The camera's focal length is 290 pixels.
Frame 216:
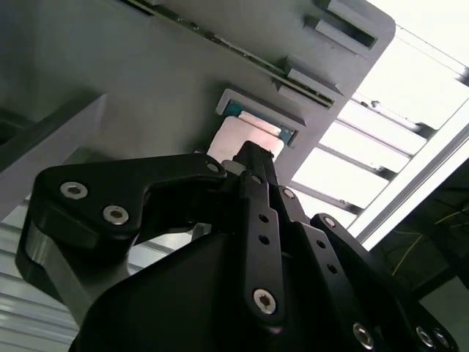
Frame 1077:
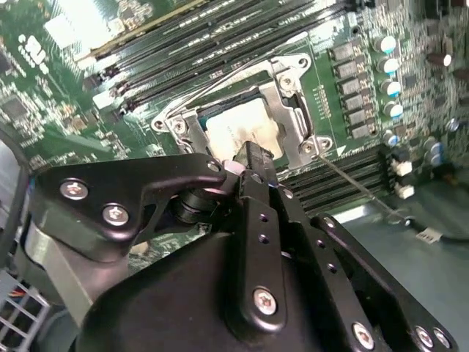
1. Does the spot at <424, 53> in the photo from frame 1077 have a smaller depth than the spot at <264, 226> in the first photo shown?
No
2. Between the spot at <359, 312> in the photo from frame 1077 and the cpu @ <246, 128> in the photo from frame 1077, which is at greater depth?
The cpu @ <246, 128> in the photo from frame 1077
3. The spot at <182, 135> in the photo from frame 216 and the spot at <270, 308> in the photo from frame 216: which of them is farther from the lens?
The spot at <182, 135> in the photo from frame 216
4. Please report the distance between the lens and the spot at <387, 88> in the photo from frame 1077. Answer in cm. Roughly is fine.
17 cm
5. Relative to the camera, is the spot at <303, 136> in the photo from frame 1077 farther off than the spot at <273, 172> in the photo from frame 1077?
Yes
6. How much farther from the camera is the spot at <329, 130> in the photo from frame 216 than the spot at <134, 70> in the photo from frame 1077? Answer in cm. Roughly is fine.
4 cm
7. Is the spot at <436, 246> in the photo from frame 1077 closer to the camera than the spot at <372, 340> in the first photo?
No
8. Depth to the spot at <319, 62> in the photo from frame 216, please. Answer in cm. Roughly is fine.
17 cm
